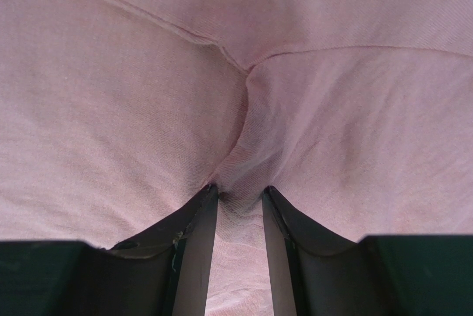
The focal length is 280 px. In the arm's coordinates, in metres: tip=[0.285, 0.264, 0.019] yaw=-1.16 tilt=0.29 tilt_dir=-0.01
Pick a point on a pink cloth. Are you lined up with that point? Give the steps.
Pink cloth: pixel (343, 101)
Spot straight below the gripper: (235, 188)
Offset right in the image: about 0.050 m
Offset up in the image: about 0.047 m
Image right, in the arm's axes = (cos(yaw), sin(yaw)) = (cos(-1.16), sin(-1.16)) = (0.399, -0.917)
Image up, in the arm's axes = (-sin(yaw), cos(yaw)) = (0.917, 0.399)
Move = offset right * image right + offset up * image up = 0.050 * (0.399, -0.917) + 0.047 * (0.917, 0.399) = (0.063, -0.027) m
Goal = tip + move = (0.285, 0.264) + (0.063, -0.027) = (0.348, 0.237) m
Distance to move = sqrt(0.063^2 + (-0.027)^2) = 0.069 m
Lined up (within 0.02 m)? 0.069 >= 0.02, so no
